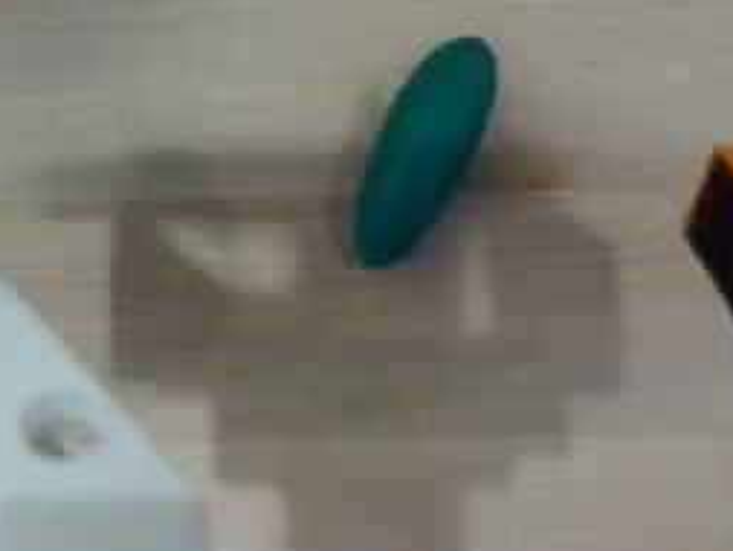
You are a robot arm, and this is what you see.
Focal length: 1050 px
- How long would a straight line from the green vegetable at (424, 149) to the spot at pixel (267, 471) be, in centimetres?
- Somewhere around 13.3 centimetres.
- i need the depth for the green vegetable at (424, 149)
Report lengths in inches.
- About 15.0 inches from the camera.
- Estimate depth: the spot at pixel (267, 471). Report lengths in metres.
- Maybe 0.401 metres.
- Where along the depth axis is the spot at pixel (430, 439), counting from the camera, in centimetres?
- The spot at pixel (430, 439) sits about 41.1 centimetres away.
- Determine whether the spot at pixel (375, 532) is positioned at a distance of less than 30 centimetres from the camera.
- no
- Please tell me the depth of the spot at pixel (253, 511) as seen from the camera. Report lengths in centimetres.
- Approximately 39.9 centimetres.
